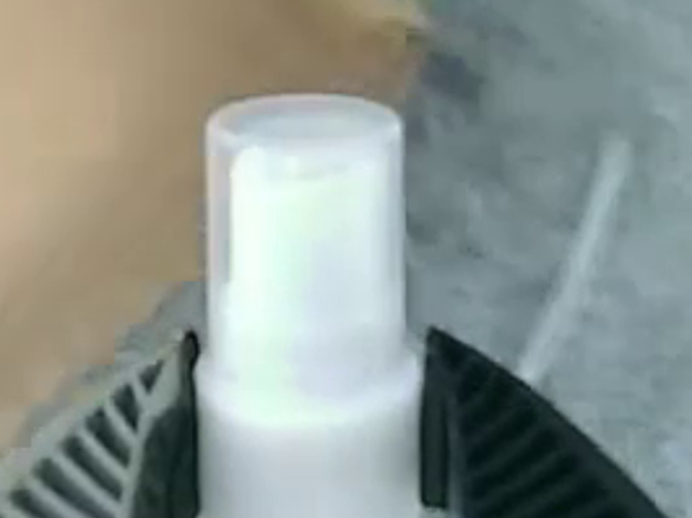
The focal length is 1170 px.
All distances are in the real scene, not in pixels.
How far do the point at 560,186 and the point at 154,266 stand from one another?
0.068 m

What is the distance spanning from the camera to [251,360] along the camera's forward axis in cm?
11.8

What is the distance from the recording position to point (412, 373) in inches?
4.93

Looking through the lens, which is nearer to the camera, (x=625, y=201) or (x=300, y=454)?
(x=300, y=454)

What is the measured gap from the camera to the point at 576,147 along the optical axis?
189mm

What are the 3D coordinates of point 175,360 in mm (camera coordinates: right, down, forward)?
(-18, 11, 126)

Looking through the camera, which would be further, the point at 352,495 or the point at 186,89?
the point at 186,89

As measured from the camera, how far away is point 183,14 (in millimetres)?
188

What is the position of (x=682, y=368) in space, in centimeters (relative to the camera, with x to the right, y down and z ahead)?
(5.5, 1.8, 19.3)

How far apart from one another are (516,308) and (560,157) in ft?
0.085

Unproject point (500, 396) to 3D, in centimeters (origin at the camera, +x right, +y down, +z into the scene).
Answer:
(1.6, 1.5, 12.4)

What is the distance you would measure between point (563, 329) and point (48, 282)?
0.086 m

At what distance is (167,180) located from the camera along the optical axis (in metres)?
0.192

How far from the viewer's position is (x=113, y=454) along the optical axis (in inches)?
4.48

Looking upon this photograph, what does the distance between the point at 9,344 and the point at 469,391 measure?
0.329 ft

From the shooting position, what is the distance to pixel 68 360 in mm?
197

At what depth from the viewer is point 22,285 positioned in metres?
0.196

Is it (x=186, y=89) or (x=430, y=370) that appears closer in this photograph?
(x=430, y=370)

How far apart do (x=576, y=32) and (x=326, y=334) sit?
92mm

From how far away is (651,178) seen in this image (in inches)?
7.46

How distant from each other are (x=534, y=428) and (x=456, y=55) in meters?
0.087
